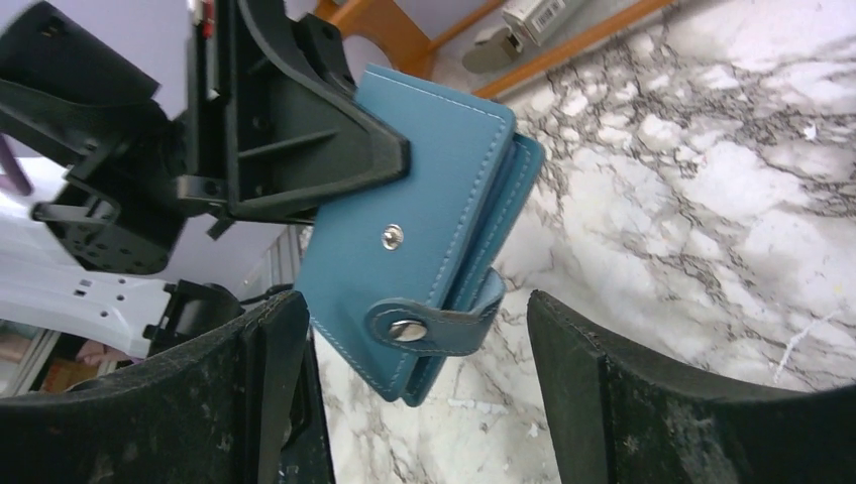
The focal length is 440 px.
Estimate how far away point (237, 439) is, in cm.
9.7
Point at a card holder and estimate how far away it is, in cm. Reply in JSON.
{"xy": [400, 284], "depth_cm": 14.9}
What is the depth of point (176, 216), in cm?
27.5
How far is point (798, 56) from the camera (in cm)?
25.4
